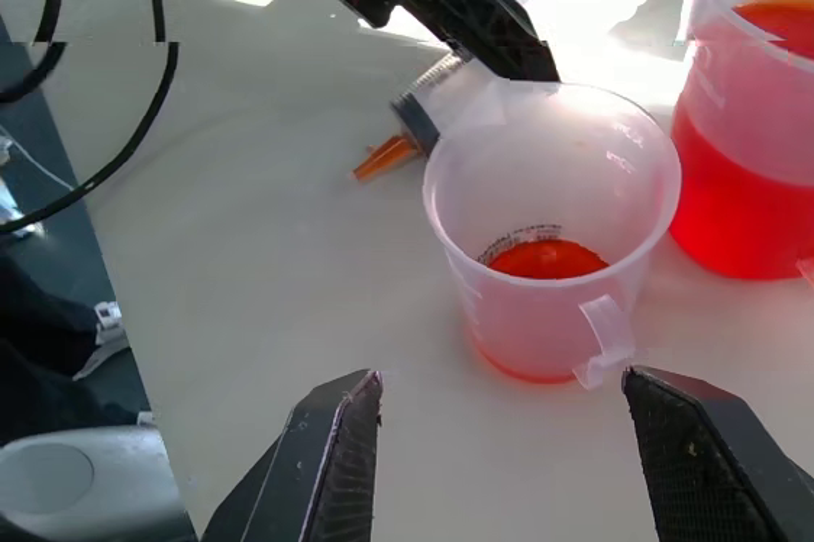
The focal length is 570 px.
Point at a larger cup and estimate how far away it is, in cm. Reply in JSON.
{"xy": [568, 163], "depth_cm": 21.2}
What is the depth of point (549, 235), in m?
0.24
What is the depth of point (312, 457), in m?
0.07
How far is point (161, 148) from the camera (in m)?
0.30
